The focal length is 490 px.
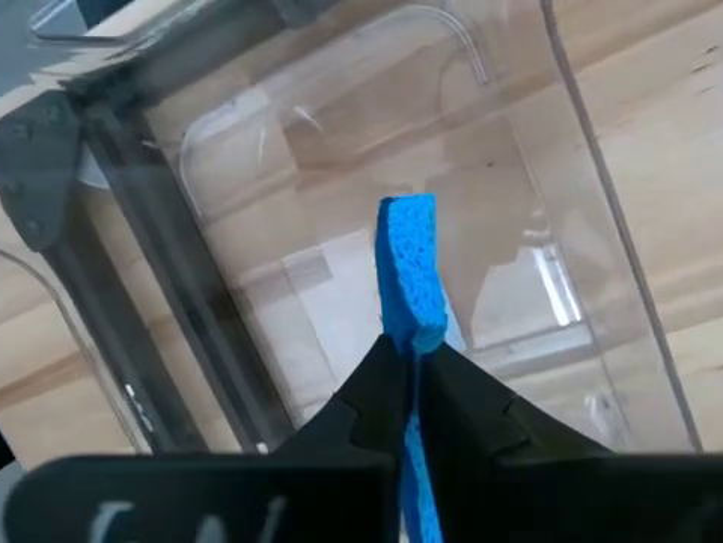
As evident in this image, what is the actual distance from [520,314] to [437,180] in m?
0.069

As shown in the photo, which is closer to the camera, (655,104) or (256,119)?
(655,104)

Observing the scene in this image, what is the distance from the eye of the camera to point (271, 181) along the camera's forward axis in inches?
8.78

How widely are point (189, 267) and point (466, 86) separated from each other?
14.5cm

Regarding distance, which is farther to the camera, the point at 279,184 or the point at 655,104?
the point at 279,184

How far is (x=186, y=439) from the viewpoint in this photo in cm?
25.4

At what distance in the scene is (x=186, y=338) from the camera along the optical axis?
0.229m

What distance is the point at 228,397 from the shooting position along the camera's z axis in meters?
0.234

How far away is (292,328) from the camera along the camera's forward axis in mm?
238

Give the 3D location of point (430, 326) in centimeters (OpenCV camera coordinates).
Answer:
(1.3, 1.1, 9.3)

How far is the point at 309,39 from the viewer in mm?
204

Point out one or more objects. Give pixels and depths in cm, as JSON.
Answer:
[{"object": "sponge", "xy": [408, 279], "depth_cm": 9.9}]

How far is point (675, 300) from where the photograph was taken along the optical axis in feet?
0.646

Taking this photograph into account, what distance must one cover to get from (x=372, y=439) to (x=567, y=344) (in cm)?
17.3

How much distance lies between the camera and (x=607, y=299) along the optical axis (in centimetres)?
20.2

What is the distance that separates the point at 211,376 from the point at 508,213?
6.11 inches

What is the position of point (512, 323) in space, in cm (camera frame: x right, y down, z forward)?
(6.7, 2.3, 21.3)
